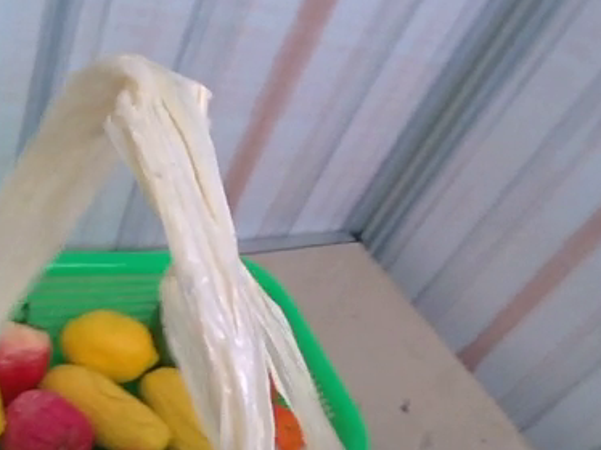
In the picture, is moving to the red strawberry near (45, 433) from the centre a move towards or away from the right edge? away from
If you cropped rows off the top of the photo one at a time, which of the yellow mango or the red strawberry near (45, 433) would disappear first? the yellow mango
If you cropped rows off the top of the photo one at a time, which of the red strawberry near (45, 433) or the yellow mango would disappear first? the yellow mango
